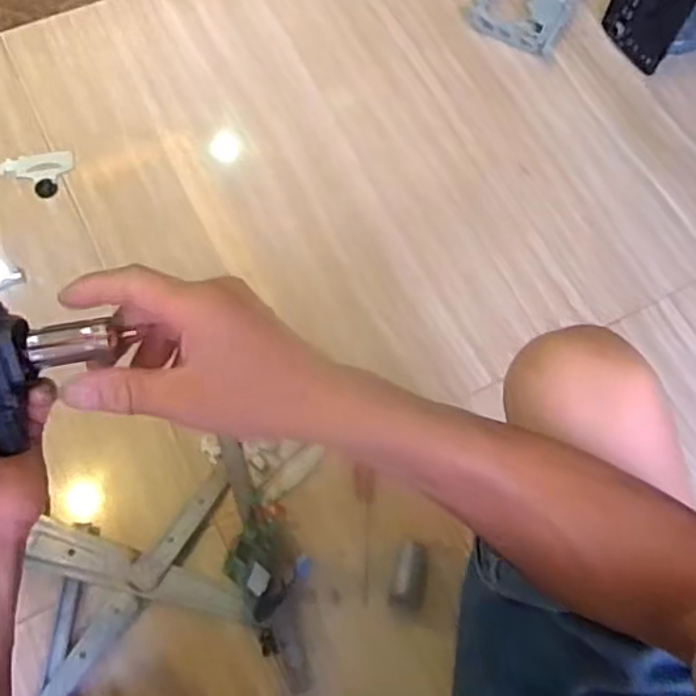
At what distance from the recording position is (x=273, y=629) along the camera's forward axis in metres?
0.785

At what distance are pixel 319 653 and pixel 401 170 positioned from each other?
61.0 cm

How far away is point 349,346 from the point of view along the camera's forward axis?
0.887m

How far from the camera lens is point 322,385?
1.210 feet

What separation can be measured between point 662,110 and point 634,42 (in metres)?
0.105

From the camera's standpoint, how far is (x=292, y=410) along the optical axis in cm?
37.0

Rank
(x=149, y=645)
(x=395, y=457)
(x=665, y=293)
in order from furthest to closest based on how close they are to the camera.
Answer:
1. (x=665, y=293)
2. (x=149, y=645)
3. (x=395, y=457)

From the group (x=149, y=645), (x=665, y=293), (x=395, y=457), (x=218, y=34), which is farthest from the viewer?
(x=218, y=34)

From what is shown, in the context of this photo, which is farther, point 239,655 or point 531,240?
point 531,240

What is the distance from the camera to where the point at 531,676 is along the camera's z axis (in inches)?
18.56

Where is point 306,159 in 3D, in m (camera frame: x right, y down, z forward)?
(-0.056, -0.255, 1.006)

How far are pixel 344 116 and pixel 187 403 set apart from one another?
756mm

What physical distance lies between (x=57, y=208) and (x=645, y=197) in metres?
0.778

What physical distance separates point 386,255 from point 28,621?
1.892 feet

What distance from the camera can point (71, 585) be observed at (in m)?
0.788

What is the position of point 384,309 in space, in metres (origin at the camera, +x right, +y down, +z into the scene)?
(0.045, -0.048, 0.916)

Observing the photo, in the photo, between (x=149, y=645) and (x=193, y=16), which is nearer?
(x=149, y=645)

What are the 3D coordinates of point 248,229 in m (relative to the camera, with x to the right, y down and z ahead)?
(-0.127, -0.153, 0.959)

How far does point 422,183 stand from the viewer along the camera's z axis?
100.5cm

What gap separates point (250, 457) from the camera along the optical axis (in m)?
0.857

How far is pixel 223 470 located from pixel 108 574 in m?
0.158

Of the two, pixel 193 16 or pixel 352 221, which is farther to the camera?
pixel 193 16

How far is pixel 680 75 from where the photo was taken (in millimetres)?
1058
